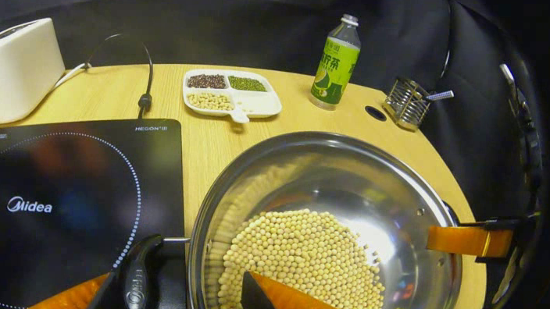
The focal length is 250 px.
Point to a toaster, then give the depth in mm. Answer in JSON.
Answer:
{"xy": [9, 72], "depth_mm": 189}

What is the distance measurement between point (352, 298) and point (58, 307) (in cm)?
23.7

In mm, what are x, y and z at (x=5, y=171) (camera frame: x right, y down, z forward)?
(-255, 12, 136)

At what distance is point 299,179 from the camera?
0.849ft

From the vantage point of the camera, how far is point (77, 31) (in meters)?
0.401

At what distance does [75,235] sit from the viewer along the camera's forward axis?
129 millimetres

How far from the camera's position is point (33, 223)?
0.118 meters

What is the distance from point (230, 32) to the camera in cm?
56.9

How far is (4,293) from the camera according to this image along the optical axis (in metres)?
0.065

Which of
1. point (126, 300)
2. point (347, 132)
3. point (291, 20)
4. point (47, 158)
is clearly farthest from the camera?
point (291, 20)

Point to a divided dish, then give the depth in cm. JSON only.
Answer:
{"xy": [232, 94], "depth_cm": 41.5}

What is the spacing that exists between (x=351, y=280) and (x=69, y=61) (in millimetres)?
757

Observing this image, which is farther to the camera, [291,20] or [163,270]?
[291,20]

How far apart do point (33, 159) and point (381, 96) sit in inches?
31.77

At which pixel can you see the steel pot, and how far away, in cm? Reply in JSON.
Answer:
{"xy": [358, 189], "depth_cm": 27.9}

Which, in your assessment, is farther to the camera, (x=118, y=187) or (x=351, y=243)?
(x=351, y=243)

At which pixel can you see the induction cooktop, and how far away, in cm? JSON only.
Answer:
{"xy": [53, 204], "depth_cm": 13.9}

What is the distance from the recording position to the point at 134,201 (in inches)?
6.75

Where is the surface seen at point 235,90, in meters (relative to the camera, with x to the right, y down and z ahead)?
(-0.063, -0.127, 0.424)

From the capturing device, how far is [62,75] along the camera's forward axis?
0.379 m

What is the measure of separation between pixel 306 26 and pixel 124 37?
1.567 feet
